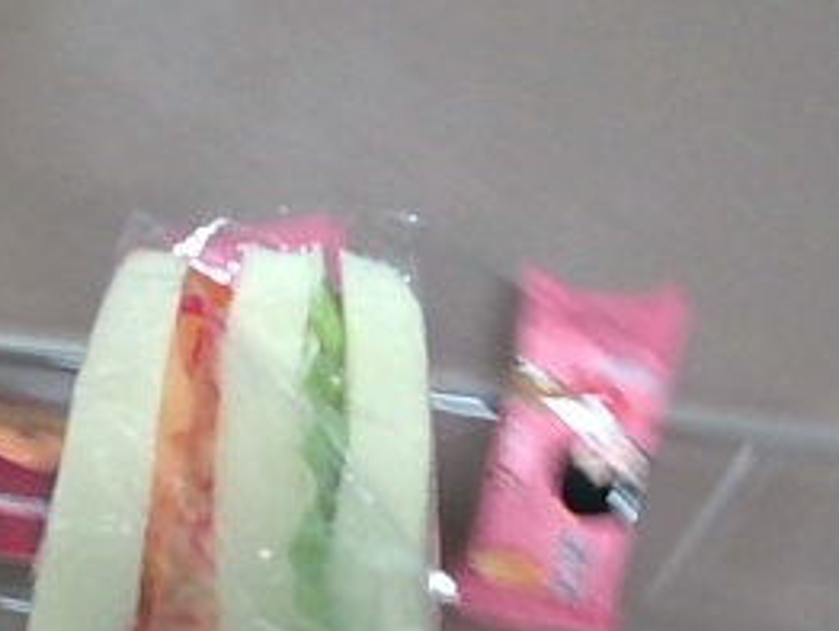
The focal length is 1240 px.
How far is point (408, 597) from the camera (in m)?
0.151
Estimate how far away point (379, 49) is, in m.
0.466
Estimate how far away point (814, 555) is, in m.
0.480
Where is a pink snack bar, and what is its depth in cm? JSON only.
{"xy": [594, 357], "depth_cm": 41.1}
